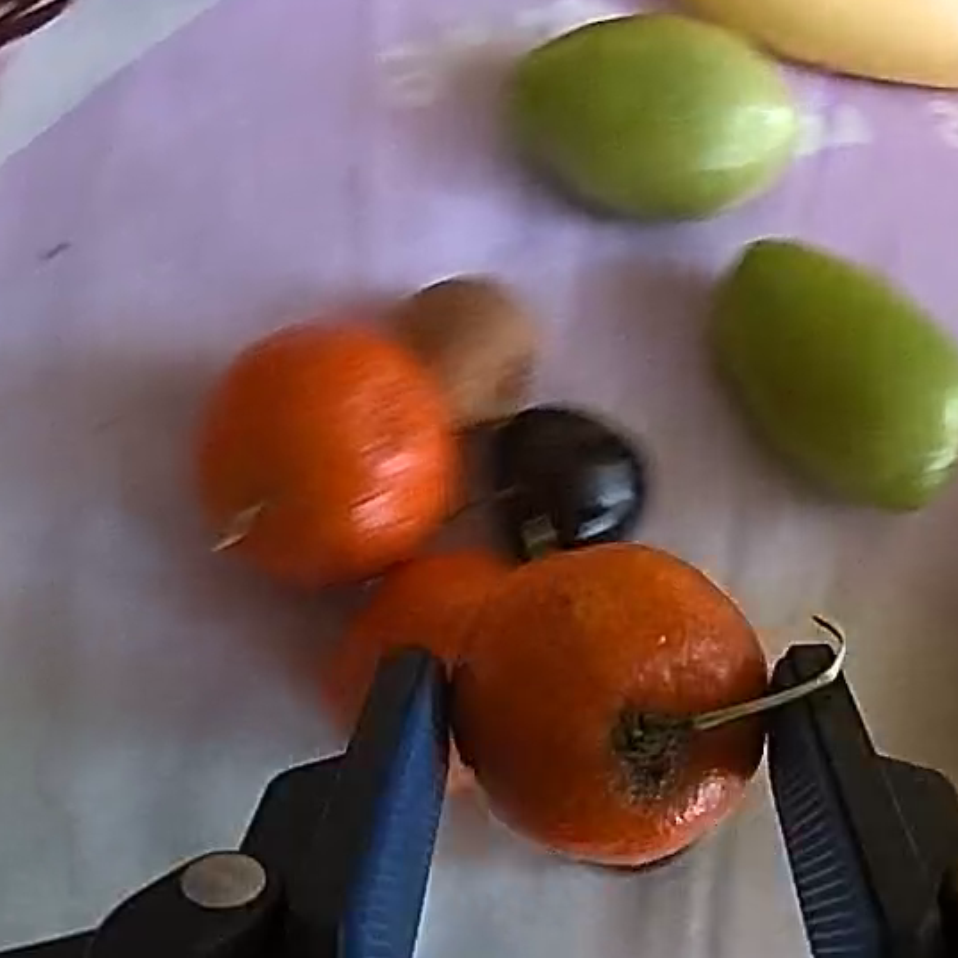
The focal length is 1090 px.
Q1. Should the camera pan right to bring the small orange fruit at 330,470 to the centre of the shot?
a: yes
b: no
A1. b

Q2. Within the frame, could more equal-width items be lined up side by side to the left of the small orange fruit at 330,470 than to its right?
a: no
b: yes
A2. a

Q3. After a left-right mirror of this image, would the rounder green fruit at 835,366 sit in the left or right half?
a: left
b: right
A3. a

